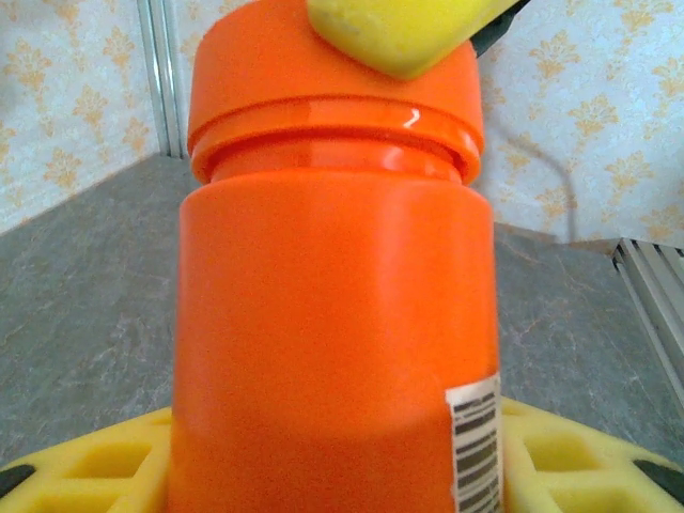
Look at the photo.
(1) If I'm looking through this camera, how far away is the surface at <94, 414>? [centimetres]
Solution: 30.8
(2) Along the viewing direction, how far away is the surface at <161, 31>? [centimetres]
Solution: 61.8
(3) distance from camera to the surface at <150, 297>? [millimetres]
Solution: 414
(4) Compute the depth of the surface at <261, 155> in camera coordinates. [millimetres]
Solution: 56
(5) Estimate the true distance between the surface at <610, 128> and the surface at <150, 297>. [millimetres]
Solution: 593
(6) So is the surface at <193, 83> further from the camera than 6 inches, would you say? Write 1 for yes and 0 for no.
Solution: 0
